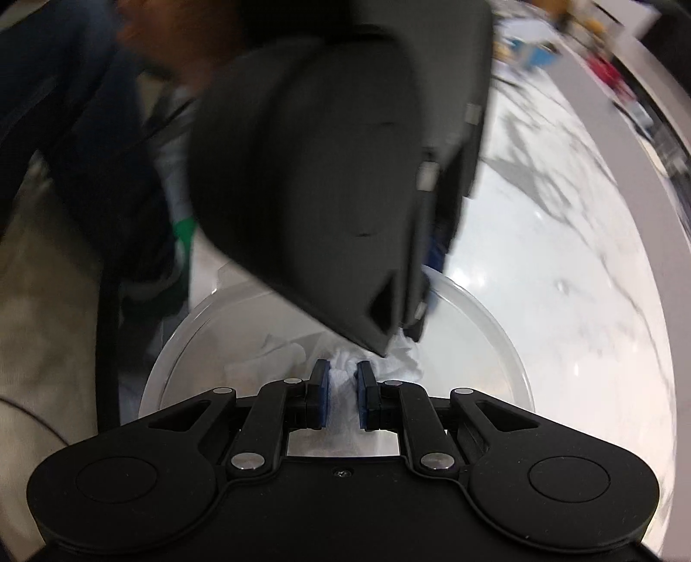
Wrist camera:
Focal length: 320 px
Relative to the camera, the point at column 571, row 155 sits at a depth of 33 cm.
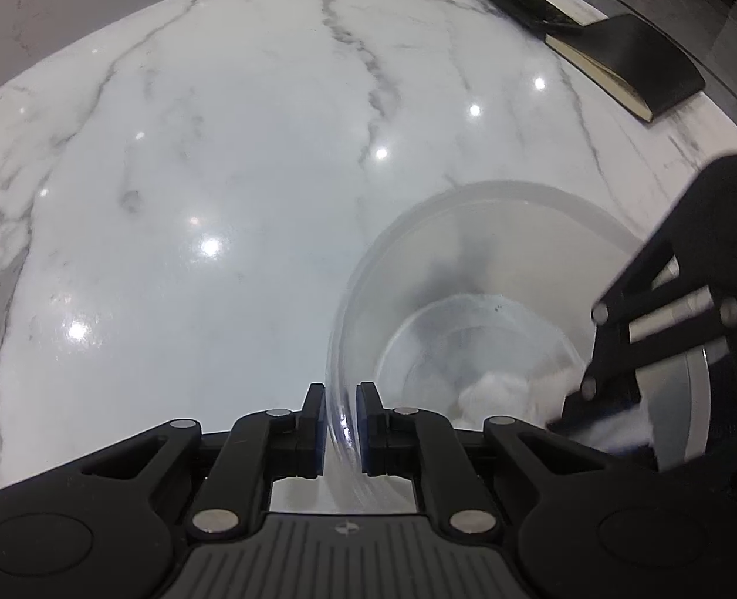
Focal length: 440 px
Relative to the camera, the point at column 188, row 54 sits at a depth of 31 cm.
